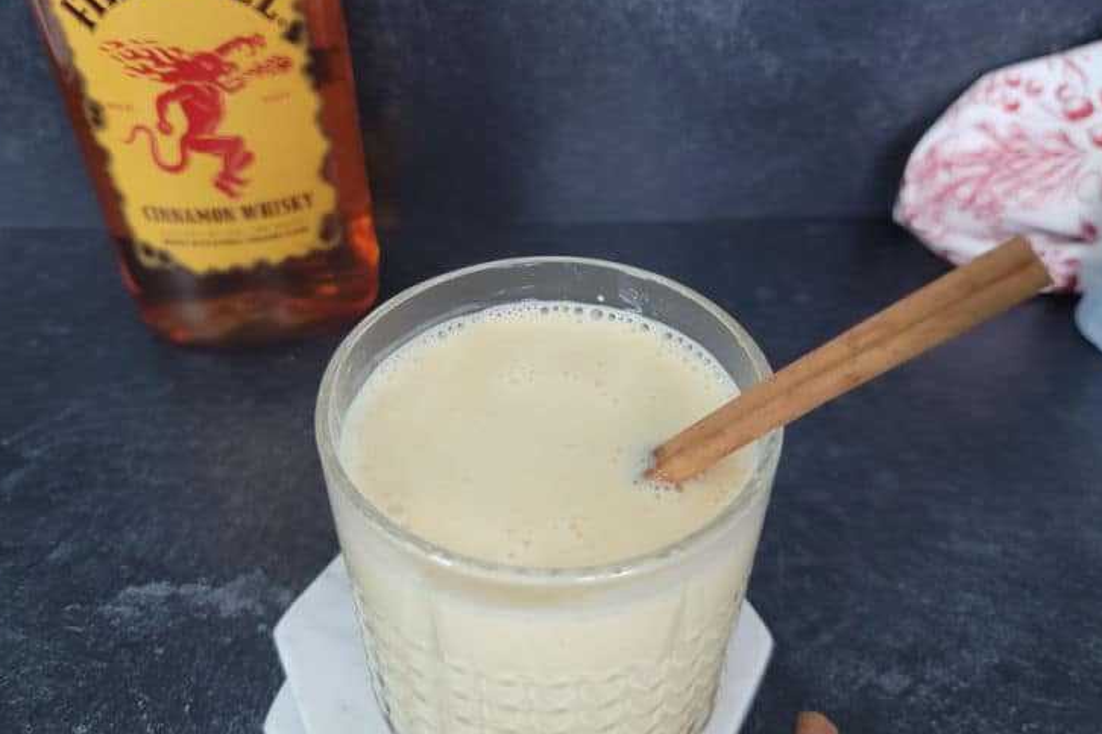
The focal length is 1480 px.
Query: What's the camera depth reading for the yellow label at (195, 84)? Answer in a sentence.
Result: The camera depth at the yellow label at (195, 84) is 14.2 in.
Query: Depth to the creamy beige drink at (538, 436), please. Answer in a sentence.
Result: The creamy beige drink at (538, 436) appears at a camera distance of 11.5 in.
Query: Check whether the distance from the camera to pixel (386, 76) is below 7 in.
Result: nope
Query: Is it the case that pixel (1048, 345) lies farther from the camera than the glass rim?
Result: yep
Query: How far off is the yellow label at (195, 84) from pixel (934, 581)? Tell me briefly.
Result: Straight-line distance, pixel (934, 581) to the yellow label at (195, 84): 8.4 in.
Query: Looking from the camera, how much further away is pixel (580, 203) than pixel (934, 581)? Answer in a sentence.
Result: The depth offset of pixel (580, 203) relative to pixel (934, 581) is 4.6 in.
